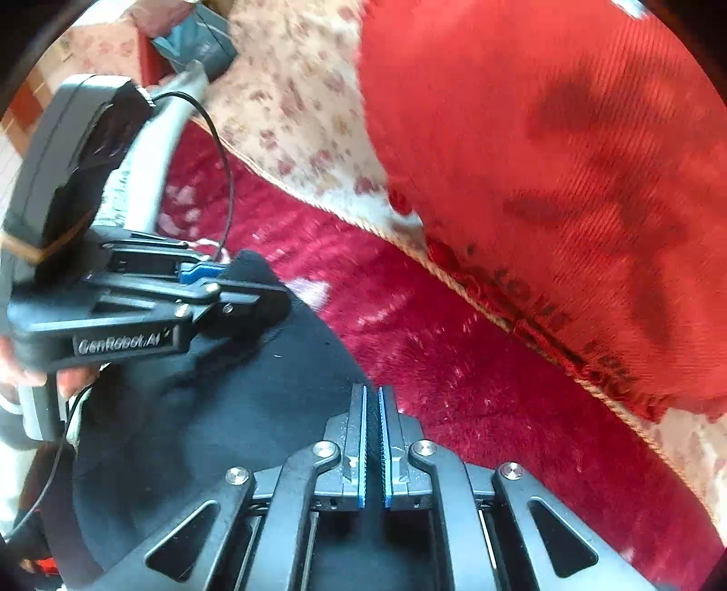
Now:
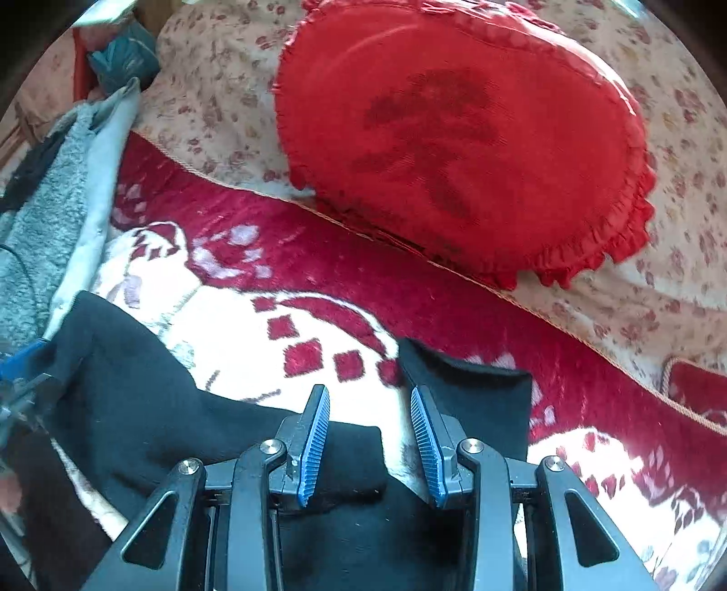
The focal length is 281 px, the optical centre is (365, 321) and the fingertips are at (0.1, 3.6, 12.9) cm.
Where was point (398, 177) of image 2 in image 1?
[580, 246]
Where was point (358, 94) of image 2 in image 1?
[516, 68]
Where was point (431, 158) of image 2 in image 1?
[645, 230]
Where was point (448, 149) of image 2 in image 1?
[678, 222]
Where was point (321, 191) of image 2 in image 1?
[439, 229]
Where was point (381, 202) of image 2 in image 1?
[539, 279]
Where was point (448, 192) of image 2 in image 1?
[654, 297]
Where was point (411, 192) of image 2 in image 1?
[594, 279]
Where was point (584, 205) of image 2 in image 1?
out of view
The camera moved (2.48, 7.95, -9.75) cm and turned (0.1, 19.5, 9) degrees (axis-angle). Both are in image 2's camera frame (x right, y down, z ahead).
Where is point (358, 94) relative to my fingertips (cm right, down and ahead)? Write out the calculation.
Match in image 1: (516, 68)
Lens distortion: too large to triangulate
Estimated depth ≈ 17.4 cm
Right of the camera ≈ -0.6 cm
Down from the camera ≈ -18.7 cm
From the fingertips = (right, down, depth) - fingertips = (-0.6, -18.7, 17.4) - (0.1, 3.6, 12.9) = (-0.7, -22.3, 4.5) cm
Between the fingers? no
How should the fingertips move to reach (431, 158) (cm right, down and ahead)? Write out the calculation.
Match in image 1: (645, 230)
Lens distortion: noticeable, but triangulation still works here
With the camera's turn undone = (645, 230) rotated by (-0.1, -19.5, -9) degrees = (486, 222)
Disparity in y = 222 - 158 = 64 px
Pixels from centre = 222 - 321 = -99 px
Depth = (focal length * move down - pixels from centre * move ahead) / disparity = (281 * 7.95 - (-99) * (-9.75)) / 64 = (2233.95 - 965.25) / 64 = 1268.7 / 64 = 19.8 cm
Right of the camera ≈ 5.4 cm
Down from the camera ≈ -13.5 cm
From the fingertips = (right, down, depth) - fingertips = (5.4, -13.5, 19.8) - (0.1, 3.6, 12.9) = (5.3, -17.1, 6.9) cm
Between the fingers? no
